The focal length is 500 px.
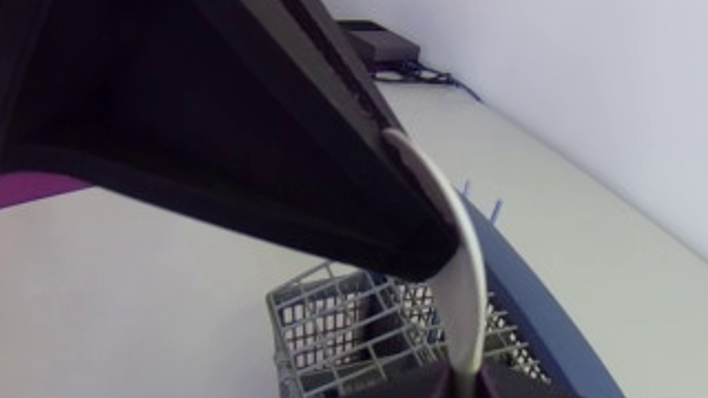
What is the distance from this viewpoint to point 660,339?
440mm

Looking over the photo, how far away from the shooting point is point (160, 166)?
77mm

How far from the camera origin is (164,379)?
1.214ft

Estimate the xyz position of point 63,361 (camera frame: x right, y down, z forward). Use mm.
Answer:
(-260, 129, 368)

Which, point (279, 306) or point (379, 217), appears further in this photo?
point (279, 306)

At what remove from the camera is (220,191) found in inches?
3.10

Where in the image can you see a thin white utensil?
(467,275)

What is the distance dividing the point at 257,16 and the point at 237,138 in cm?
2.0

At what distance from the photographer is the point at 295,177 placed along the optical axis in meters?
0.081

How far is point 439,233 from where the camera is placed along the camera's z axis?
84 millimetres

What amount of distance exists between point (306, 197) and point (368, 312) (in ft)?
0.770

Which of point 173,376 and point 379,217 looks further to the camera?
point 173,376

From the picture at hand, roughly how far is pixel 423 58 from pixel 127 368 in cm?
95.1

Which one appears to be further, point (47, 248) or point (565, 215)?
point (565, 215)

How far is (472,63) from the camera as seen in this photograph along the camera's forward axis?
3.222 ft

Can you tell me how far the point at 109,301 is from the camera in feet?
1.419

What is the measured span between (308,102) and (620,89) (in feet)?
2.459

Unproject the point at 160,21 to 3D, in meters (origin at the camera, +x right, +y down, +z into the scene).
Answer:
(-0.031, -0.028, 0.072)
